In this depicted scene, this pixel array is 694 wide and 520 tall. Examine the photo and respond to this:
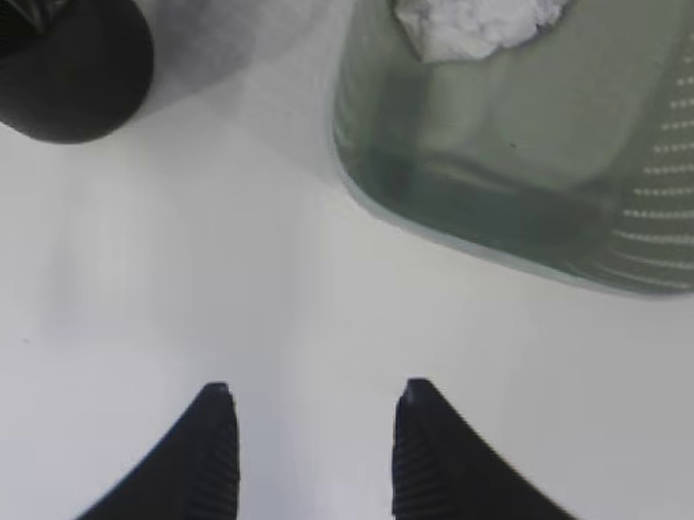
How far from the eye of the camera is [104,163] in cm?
30.8

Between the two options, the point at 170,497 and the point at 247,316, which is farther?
the point at 247,316

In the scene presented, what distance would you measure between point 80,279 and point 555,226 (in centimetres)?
21.8

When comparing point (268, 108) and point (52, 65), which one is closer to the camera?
point (52, 65)

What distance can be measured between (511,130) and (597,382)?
0.395ft

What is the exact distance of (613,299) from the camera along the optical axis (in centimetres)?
31.1

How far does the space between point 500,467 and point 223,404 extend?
4.3 centimetres

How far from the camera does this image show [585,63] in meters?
0.313

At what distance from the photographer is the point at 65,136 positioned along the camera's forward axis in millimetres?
294

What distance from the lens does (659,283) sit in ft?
0.816

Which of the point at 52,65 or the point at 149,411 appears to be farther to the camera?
the point at 149,411

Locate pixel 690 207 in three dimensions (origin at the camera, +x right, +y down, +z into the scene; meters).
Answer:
(0.132, -0.020, 0.267)

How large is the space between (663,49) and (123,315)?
27.3 centimetres

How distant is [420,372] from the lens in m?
0.307

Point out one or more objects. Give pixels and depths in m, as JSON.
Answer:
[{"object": "basket", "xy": [534, 163], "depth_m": 0.313}]

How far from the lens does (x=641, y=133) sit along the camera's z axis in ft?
1.021

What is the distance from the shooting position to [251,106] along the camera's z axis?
0.310 meters

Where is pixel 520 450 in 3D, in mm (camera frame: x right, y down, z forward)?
(78, 86, 307)
